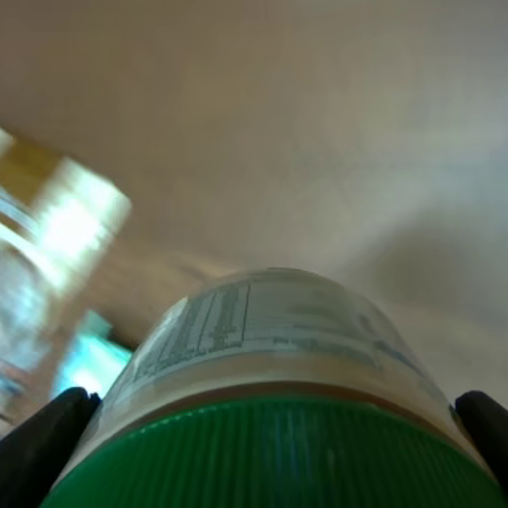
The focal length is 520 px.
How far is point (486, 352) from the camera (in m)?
0.306
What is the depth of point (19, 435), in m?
0.073
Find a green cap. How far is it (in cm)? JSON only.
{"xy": [284, 454], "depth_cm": 5.8}
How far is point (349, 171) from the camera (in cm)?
33.5
